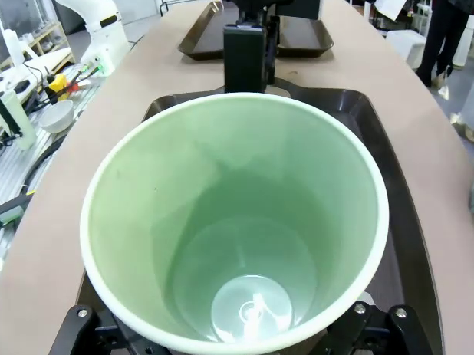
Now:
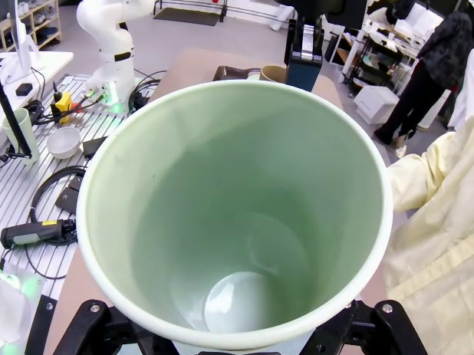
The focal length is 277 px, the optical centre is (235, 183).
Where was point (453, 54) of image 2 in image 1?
out of view
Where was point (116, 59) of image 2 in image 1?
[103, 25]
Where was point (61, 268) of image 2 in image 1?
hidden
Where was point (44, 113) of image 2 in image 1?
[41, 99]
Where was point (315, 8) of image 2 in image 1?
moved
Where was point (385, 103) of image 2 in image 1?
[414, 44]
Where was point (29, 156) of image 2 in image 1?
[20, 134]
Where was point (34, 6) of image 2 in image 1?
[39, 35]
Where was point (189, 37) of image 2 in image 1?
hidden
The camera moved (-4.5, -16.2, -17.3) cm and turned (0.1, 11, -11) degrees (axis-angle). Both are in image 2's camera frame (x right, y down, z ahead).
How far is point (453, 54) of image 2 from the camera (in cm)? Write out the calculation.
Same point in image 1: out of view, so can't triangulate
Depth by eye ~ 147.7 cm
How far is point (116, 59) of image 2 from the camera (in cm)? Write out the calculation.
Same point in image 1: (103, 25)
Lens distortion: too large to triangulate
Depth by eye ~ 77.3 cm
